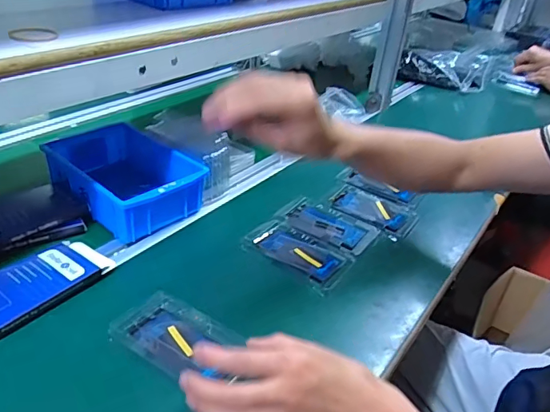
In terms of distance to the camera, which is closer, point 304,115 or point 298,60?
point 304,115

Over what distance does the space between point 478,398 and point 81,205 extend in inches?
25.02

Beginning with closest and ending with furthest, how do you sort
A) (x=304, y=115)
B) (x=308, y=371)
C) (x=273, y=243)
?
(x=308, y=371) → (x=304, y=115) → (x=273, y=243)

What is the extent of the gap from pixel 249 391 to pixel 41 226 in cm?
33.8

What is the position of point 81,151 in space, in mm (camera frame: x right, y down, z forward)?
(-271, -77, 654)

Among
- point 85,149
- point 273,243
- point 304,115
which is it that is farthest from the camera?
point 85,149

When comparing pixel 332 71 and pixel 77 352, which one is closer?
pixel 77 352

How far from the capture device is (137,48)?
1.597ft

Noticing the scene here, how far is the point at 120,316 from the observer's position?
45.9 cm

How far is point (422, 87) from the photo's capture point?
1.215 m

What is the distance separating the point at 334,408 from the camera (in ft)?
1.182

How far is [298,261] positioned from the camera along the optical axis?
56.0 cm

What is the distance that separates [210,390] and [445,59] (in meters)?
1.107

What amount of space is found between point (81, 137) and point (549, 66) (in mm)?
1159

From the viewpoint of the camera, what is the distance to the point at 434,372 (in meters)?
0.769

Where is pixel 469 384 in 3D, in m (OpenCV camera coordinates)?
(0.297, 0.273, 0.736)

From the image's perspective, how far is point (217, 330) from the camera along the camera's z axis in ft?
1.527

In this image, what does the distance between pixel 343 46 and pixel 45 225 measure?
93.3cm

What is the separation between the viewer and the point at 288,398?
34.9 cm

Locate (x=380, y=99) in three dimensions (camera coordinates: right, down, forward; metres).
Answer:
(0.223, -0.226, 1.012)

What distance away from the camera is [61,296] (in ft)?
1.524

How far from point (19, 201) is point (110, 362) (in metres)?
0.270

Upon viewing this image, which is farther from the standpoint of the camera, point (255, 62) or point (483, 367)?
point (255, 62)
